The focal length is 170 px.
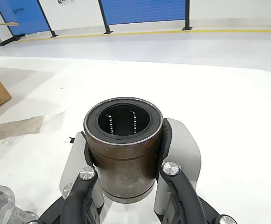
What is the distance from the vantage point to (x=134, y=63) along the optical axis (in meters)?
0.433

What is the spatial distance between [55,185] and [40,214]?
0.115ft

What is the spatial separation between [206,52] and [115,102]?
84.81 inches

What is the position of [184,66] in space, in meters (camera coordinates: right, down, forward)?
(0.103, -0.098, 0.379)

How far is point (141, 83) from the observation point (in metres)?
0.356

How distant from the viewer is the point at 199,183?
17.5 centimetres

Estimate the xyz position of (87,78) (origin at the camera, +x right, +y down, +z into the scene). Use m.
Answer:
(-0.120, -0.076, 0.415)

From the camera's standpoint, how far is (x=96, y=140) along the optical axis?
91 mm

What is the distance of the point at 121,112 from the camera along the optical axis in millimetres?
119

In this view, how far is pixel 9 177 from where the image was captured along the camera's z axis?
22.6cm

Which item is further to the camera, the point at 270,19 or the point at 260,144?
the point at 270,19

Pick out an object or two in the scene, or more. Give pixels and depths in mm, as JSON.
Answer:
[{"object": "hollow bore", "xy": [124, 120], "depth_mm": 122}]

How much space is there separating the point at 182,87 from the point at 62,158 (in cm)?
23.5

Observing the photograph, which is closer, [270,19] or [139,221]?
[139,221]

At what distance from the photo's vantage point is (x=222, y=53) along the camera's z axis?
192.0 centimetres

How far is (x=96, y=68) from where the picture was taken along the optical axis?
1.473 feet

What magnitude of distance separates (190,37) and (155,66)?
2.322 m
